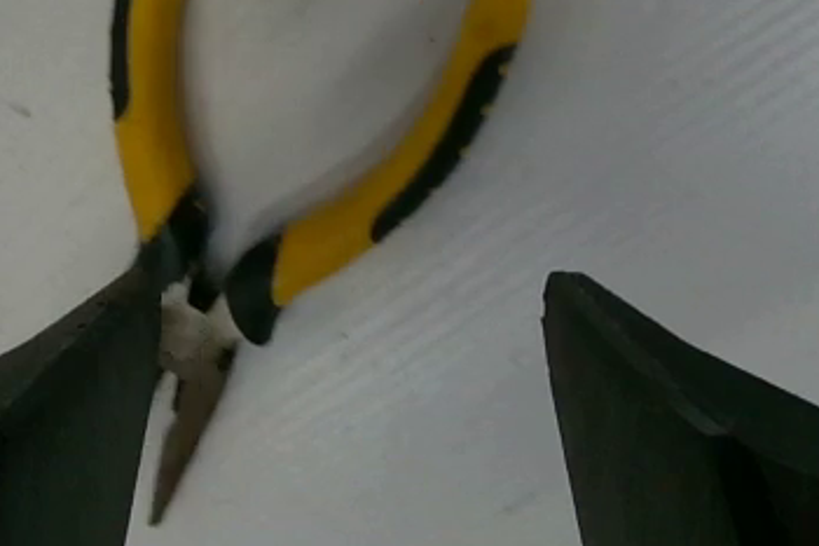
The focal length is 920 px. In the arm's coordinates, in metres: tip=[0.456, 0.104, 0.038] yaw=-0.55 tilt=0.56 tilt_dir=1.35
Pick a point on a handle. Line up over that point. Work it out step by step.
Handle: pixel (340, 230)
Where the gripper would land: (390, 209)
Offset right in the image ≈ -0.011 m
Offset up in the image ≈ -0.005 m
Image right, in the arm's axes = (cos(yaw), sin(yaw)) = (cos(-0.55), sin(-0.55)) = (0.853, -0.523)
Image up, in the arm's axes = (-sin(yaw), cos(yaw)) = (0.523, 0.853)
Move = offset right × image right + offset up × image up = -0.011 × (0.853, -0.523) + (-0.005) × (0.523, 0.853) = (-0.012, 0.001) m
Goal = tip + move = (0.456, 0.104) + (-0.012, 0.001) = (0.444, 0.105) m
Distance to move = √((-0.012)² + 0.001²) = 0.012 m
Lined up already (within 0.02 m)? 0.012 < 0.02, so yes
